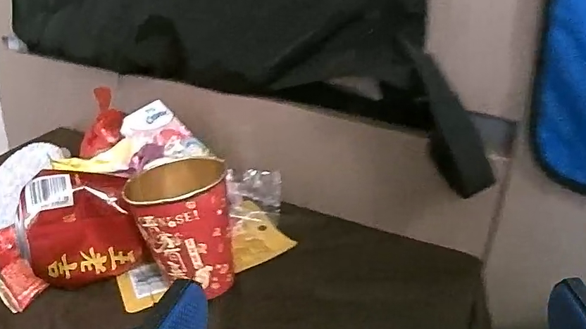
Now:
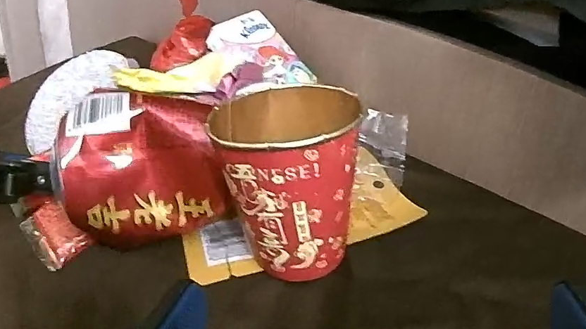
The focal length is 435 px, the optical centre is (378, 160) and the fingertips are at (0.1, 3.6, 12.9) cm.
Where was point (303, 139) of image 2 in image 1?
[186, 193]
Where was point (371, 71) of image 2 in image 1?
[251, 140]
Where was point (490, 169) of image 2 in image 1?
[350, 204]
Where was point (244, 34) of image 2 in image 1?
[148, 121]
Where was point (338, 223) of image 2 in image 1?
[221, 253]
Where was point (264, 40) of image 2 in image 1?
[164, 124]
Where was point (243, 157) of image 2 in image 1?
[147, 211]
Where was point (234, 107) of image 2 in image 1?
[142, 178]
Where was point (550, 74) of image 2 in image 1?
[383, 122]
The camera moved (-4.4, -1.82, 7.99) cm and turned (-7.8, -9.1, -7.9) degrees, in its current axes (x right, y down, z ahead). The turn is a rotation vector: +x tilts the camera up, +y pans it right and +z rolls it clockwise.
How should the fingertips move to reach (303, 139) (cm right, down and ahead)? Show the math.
Match in image 1: (186, 193)
Lens distortion: too large to triangulate
Depth by eye ≈ 22.8 cm
Right of the camera = (x - centre x) × depth / focal length = (303 - 378) × 22.8 / 435 = -3.9 cm
Down from the camera = (y - centre y) × depth / focal length = (139 - 160) × 22.8 / 435 = -1.1 cm
Offset = (right, down, depth) - fingertips = (-3.9, -1.1, 22.8) - (0.1, 3.6, 12.9) = (-4.0, -4.7, 9.9) cm
Would the fingertips close on that exact spot? no
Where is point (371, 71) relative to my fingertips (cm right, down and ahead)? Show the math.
Match in image 1: (251, 140)
Lens distortion: too large to triangulate
Depth by eye ≈ 32.3 cm
Right of the camera = (x - centre x) × depth / focal length = (371 - 378) × 32.3 / 435 = -0.5 cm
Down from the camera = (y - centre y) × depth / focal length = (71 - 160) × 32.3 / 435 = -6.6 cm
Offset = (right, down, depth) - fingertips = (-0.5, -6.6, 32.3) - (0.1, 3.6, 12.9) = (-0.6, -10.2, 19.4) cm
Would the fingertips close on that exact spot? no
